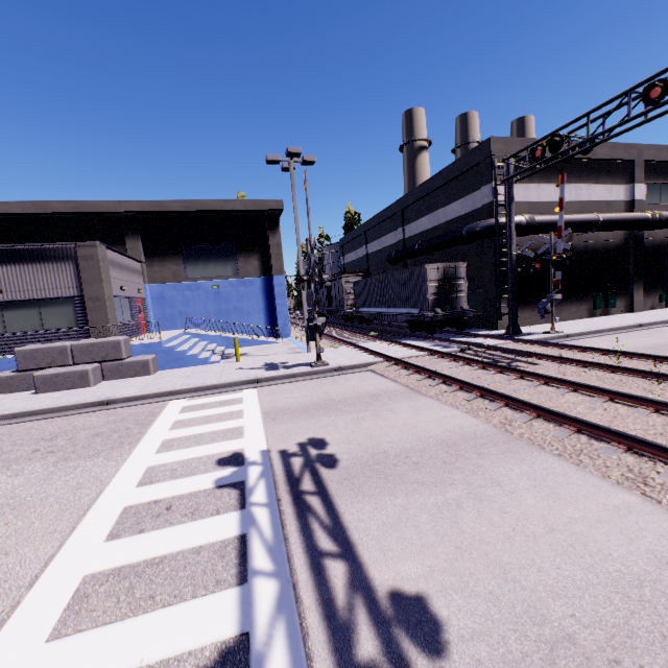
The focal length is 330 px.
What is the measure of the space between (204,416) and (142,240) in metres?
20.3

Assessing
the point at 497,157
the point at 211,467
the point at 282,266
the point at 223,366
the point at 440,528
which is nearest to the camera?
the point at 440,528

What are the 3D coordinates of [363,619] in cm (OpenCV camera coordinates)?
(28, 267, 312)

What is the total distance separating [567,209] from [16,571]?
27069mm

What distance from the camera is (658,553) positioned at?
356cm

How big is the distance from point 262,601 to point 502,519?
9.99 ft

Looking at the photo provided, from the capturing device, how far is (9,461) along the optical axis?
7.48 meters

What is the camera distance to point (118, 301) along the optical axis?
19078 mm

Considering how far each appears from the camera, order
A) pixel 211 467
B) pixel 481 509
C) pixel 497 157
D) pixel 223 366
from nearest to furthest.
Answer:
1. pixel 481 509
2. pixel 211 467
3. pixel 223 366
4. pixel 497 157

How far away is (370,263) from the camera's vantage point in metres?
38.1

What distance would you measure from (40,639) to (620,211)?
30.7m

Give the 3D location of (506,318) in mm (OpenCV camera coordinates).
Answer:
(10311, -903, 19938)

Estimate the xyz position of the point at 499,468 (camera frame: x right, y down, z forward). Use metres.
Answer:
(2.72, 2.20, 5.49)

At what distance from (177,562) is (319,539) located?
1.73 meters

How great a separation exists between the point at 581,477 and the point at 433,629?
3.55m

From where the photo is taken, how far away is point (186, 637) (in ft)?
10.2

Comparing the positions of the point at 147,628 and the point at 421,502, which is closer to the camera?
the point at 147,628

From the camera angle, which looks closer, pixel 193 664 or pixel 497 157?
pixel 193 664

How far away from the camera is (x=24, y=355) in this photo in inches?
543

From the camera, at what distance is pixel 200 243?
25344 mm

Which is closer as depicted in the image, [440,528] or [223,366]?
[440,528]

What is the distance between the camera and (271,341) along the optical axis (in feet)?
78.4

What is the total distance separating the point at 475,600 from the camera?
10.5ft
